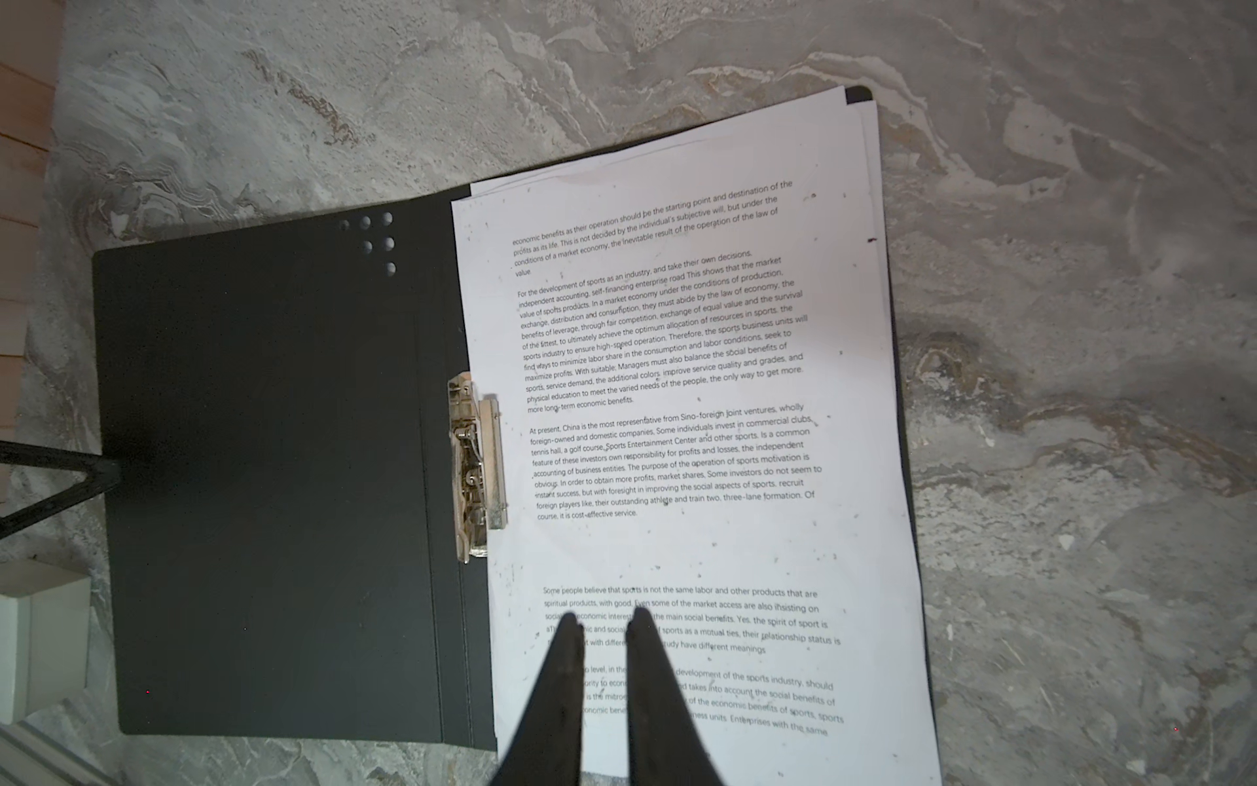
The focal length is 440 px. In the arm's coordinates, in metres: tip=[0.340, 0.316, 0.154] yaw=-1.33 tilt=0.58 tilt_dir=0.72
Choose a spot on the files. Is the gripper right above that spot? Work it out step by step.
Files: pixel (714, 477)
Spot straight below the gripper: (673, 503)
Offset right in the picture: about 0.021 m
Offset up in the picture: about 0.013 m
Picture right, in the arm's axes = (cos(yaw), sin(yaw)) = (cos(-1.33), sin(-1.33)) = (0.238, -0.971)
Picture up, in the arm's axes = (-sin(yaw), cos(yaw)) = (0.971, 0.238)
Move = offset right * picture right + offset up * picture up = 0.021 * (0.238, -0.971) + 0.013 * (0.971, 0.238) = (0.018, -0.017) m
New position = tip + move = (0.340, 0.316) + (0.018, -0.017) = (0.358, 0.299) m
Distance to move = sqrt(0.018^2 + (-0.017)^2) = 0.025 m
Lined up (within 0.02 m)? 0.025 >= 0.02, so no
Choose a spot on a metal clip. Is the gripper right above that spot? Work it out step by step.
Metal clip: pixel (476, 462)
Spot straight below the gripper: (673, 503)
Offset right in the picture: about -0.111 m
Offset up in the picture: about 0.017 m
Picture right, in the arm's axes = (cos(yaw), sin(yaw)) = (cos(-1.33), sin(-1.33)) = (0.238, -0.971)
Picture up, in the arm's axes = (-sin(yaw), cos(yaw)) = (0.971, 0.238)
Move = offset right * picture right + offset up * picture up = -0.111 * (0.238, -0.971) + 0.017 * (0.971, 0.238) = (-0.010, 0.112) m
New position = tip + move = (0.340, 0.316) + (-0.010, 0.112) = (0.330, 0.428) m
Distance to move = sqrt((-0.010)^2 + 0.112^2) = 0.112 m
Lined up (within 0.02 m)? 0.112 >= 0.02, so no
